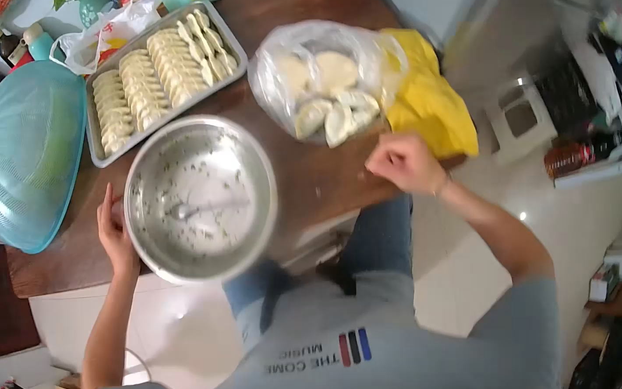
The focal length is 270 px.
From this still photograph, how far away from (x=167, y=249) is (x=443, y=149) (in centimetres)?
46.8

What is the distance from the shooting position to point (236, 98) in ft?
1.395

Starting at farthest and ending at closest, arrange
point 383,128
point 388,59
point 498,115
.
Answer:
point 498,115, point 383,128, point 388,59

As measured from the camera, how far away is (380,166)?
34.1cm

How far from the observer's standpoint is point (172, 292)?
108.8 cm

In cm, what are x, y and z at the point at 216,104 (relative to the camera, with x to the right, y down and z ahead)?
(-16.1, -15.6, 42.6)

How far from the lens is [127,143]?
0.400 metres

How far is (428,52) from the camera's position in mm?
416

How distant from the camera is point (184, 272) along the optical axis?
13.32 inches

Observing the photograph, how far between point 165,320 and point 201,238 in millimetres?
1041

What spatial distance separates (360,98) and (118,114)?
1.502 feet

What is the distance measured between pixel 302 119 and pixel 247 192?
0.140 meters

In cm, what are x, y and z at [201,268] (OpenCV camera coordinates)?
(-15.4, 10.8, 35.2)

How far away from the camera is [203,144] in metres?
0.392

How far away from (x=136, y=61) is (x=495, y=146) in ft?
4.747

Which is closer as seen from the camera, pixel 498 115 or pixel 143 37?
pixel 143 37

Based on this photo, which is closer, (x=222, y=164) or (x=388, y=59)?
(x=388, y=59)

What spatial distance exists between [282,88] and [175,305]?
3.912ft

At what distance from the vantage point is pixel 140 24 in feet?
1.283

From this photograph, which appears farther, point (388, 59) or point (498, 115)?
point (498, 115)

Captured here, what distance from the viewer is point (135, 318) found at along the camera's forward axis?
3.375ft

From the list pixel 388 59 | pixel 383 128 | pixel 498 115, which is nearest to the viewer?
pixel 388 59

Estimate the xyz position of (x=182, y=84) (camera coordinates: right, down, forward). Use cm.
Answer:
(-22.1, -19.3, 40.3)
